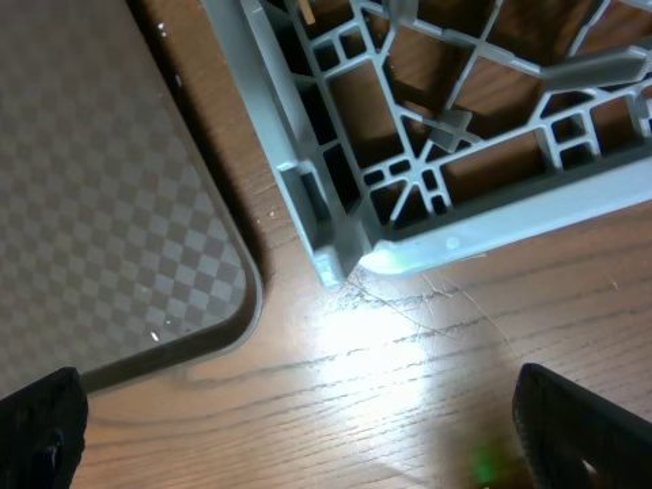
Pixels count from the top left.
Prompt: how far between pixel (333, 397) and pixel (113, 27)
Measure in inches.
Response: 10.2 inches

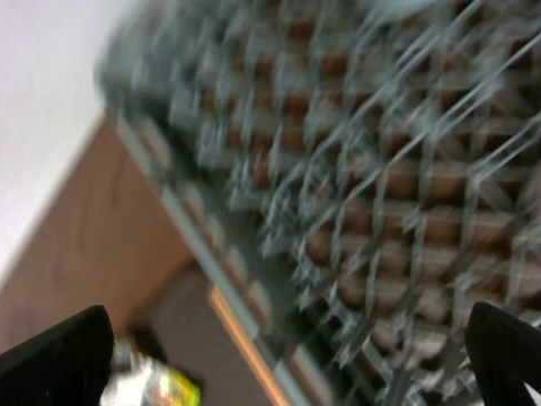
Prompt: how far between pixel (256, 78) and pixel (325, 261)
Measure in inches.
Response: 8.0 inches

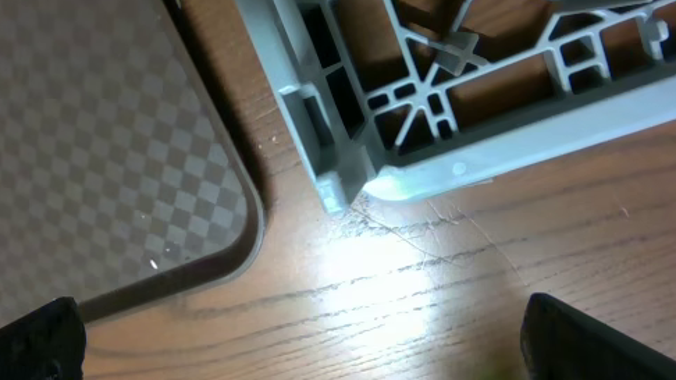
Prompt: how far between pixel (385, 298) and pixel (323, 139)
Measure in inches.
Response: 5.8 inches

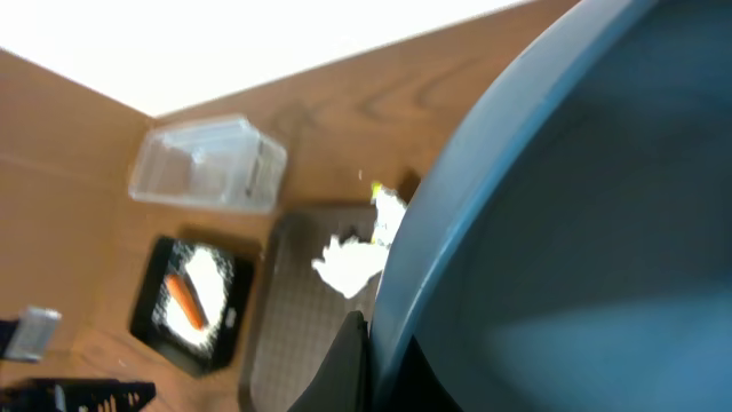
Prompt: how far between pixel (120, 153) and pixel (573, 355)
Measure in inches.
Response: 42.6 inches

